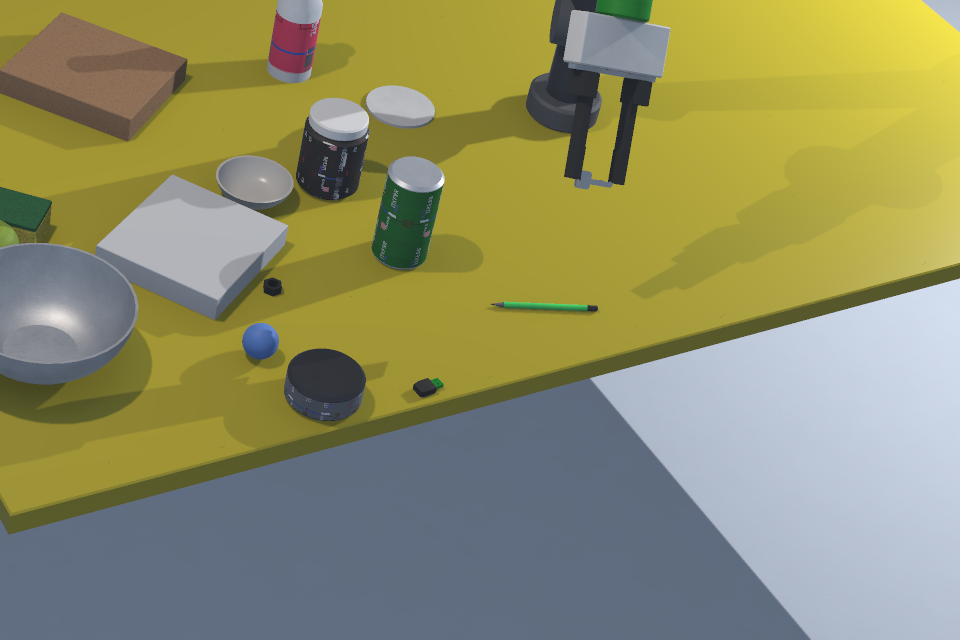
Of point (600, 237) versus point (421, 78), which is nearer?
point (600, 237)

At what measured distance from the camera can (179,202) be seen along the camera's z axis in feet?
7.82

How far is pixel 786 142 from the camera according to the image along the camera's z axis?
2.80m

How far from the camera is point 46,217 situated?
2.32 m

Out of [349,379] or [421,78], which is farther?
[421,78]

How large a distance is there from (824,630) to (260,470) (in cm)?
86.2

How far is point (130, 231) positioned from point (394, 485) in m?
0.87

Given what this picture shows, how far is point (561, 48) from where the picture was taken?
2662 mm

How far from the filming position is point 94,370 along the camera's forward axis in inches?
83.66

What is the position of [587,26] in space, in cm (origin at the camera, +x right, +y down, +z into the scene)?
(11.9, -32.6, 228.9)

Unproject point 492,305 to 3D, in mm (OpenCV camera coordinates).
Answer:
(15, -17, 2403)

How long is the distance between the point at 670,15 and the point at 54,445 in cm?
128.5

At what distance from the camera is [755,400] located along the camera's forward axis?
3399 millimetres

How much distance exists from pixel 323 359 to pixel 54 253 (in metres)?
0.31

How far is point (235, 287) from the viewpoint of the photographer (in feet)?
7.56

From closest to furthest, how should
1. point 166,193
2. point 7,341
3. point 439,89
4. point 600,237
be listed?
point 7,341 → point 166,193 → point 600,237 → point 439,89

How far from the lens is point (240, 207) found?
239.8 centimetres
